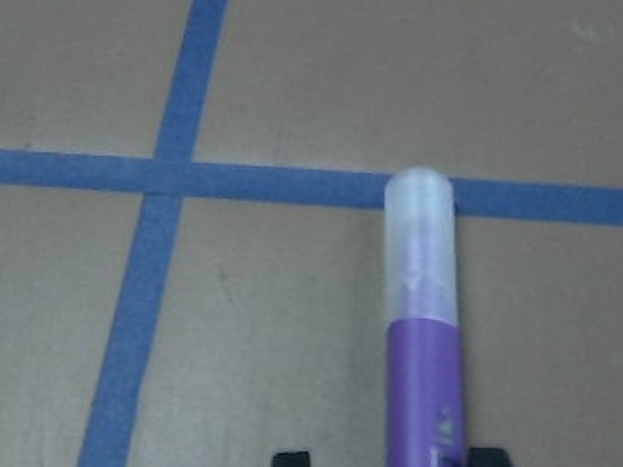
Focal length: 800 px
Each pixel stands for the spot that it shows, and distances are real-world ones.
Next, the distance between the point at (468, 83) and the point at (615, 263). About 58 millimetres.
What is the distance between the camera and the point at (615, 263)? About 177 millimetres.
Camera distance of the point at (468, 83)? About 202 millimetres.
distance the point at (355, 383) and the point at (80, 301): About 66 millimetres.
